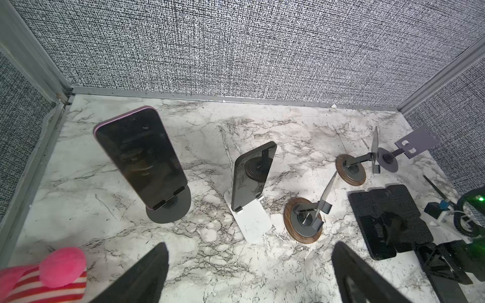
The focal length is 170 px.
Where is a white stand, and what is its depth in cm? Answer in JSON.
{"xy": [253, 221], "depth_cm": 35.6}
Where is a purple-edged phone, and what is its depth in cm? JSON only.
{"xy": [132, 137], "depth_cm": 21.1}
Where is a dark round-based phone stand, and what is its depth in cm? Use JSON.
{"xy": [174, 209], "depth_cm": 33.4}
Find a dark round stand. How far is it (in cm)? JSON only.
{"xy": [352, 174], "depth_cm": 48.0}
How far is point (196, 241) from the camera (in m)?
0.320
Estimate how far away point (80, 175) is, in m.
0.325
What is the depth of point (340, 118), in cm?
60.0
